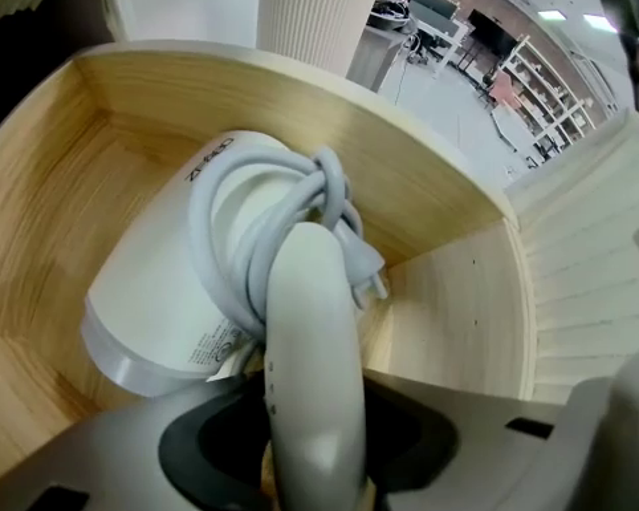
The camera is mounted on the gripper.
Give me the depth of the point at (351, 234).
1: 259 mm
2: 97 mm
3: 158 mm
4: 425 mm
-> 2
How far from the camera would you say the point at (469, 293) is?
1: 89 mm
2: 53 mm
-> 1
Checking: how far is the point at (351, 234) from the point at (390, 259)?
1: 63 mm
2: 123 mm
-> 1
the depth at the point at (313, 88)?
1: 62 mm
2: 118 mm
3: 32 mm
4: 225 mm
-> 1
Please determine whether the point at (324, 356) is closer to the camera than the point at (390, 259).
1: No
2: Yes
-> 2
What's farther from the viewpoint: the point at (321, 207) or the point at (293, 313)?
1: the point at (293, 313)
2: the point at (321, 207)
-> 2
